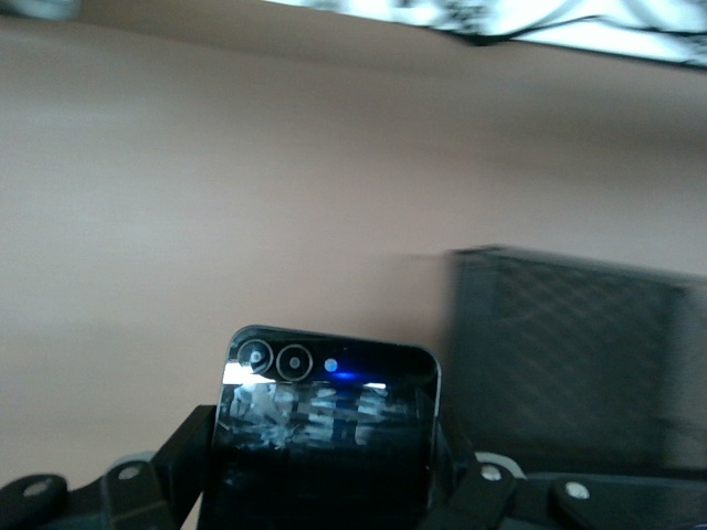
Find the depth of the black phone at column 326, row 442. (Unit: centimeters) -> 15.2 centimetres
Find the depth of pixel column 397, row 179. (Unit: centimeters) -> 39.2 centimetres
Find the depth of pixel column 93, row 366. (Unit: centimeters) -> 35.4 centimetres
Find the depth of pixel column 506, row 177. (Unit: centimeters) -> 40.7 centimetres
Find the depth of pixel column 361, row 356. (Unit: centimeters) -> 15.7 centimetres
Find the depth of pixel column 17, row 154. (Unit: centimeters) -> 34.8 centimetres
